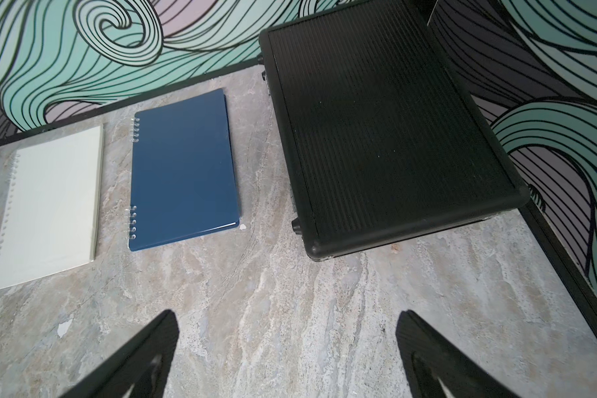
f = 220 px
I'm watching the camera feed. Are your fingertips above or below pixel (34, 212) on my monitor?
In the picture, the fingertips are below pixel (34, 212).

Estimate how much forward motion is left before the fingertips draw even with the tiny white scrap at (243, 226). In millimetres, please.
The remaining forward travel before the fingers are even with the tiny white scrap at (243, 226) is 184 mm.

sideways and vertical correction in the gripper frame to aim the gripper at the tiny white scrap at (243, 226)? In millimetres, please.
To center the tiny white scrap at (243, 226) on the tool axis, the gripper moves 54 mm left and 76 mm down.

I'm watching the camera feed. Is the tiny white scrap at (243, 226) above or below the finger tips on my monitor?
The tiny white scrap at (243, 226) appears above the finger tips in the picture.

